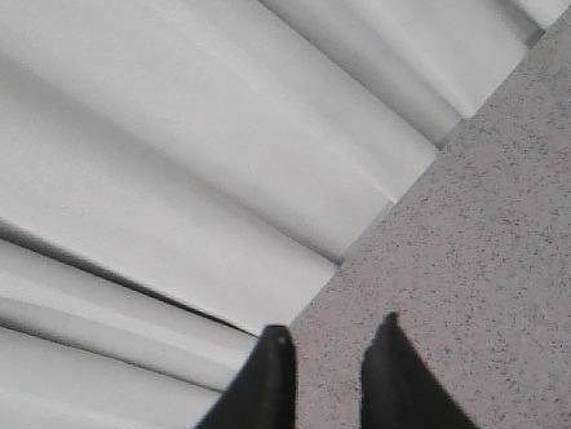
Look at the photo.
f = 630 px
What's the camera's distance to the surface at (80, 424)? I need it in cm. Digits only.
60.0
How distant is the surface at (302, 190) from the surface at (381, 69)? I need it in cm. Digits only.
13.7
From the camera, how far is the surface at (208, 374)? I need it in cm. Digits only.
64.7
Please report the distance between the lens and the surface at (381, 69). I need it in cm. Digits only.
57.4
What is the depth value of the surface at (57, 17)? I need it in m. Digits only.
0.457
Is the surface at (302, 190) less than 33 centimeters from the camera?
nope
